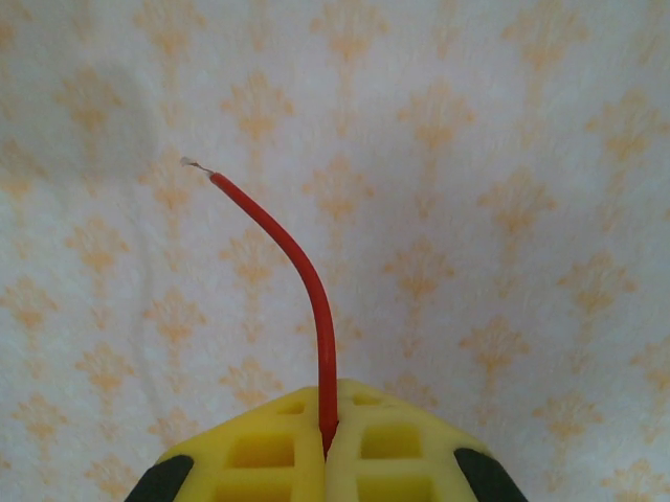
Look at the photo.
Find the depth of the spot at pixel (172, 408). 39.6 cm.
How far back from the lens is the spot at pixel (170, 414)? 39.8 cm.
Estimate how far from the lens the spot at pixel (509, 227) is. 33.0 cm.
Depth-wise, the spot at pixel (588, 179) or the spot at pixel (509, 455): which comes first? The spot at pixel (588, 179).
Give the depth of the spot at pixel (61, 318) relative to the camera. 38.5 cm.
